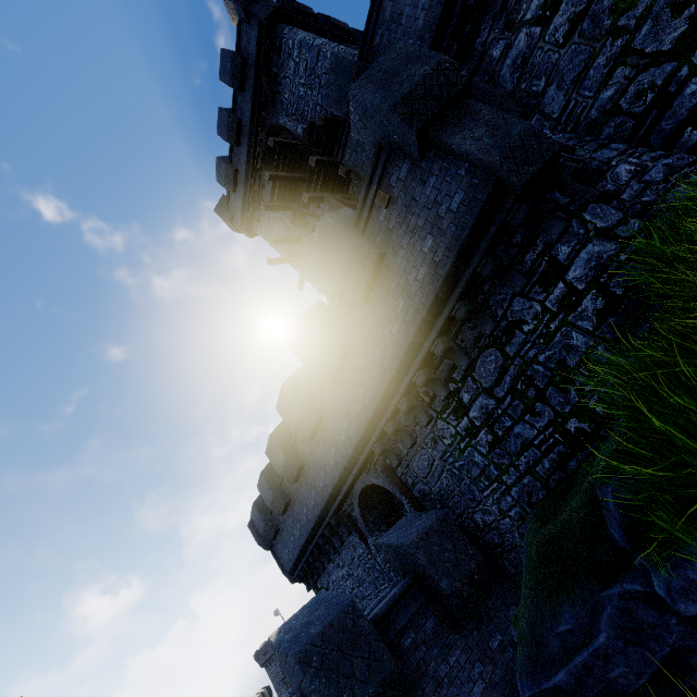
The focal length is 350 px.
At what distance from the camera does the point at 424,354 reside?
783 centimetres

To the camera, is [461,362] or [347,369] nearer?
[461,362]

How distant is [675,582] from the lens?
2.54 m

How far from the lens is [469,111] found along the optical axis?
5.98 meters

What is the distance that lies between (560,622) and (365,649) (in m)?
3.61

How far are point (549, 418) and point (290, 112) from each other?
17056 millimetres

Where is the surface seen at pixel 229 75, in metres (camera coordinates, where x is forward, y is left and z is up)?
(17.44, 5.97, 13.65)

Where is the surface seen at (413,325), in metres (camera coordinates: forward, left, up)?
(7.75, -1.44, 0.52)

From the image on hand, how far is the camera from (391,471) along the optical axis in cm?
1020

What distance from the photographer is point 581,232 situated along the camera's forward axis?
552 cm

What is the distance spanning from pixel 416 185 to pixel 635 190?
370 centimetres

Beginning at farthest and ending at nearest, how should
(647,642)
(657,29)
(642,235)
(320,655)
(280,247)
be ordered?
(280,247) → (657,29) → (320,655) → (642,235) → (647,642)

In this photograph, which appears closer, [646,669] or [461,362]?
[646,669]

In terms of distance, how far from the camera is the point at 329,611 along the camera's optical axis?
21.1ft

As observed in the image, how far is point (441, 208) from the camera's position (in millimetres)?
6535

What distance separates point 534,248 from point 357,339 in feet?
15.2

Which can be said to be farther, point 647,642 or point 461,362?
point 461,362

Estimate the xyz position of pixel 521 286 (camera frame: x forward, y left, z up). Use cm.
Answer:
(613, -304, 108)

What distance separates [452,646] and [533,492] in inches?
133

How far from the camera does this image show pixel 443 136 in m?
5.98

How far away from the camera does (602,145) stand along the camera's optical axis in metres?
6.68

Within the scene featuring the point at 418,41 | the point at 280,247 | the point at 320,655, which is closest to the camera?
the point at 320,655

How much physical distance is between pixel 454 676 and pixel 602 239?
8095 mm
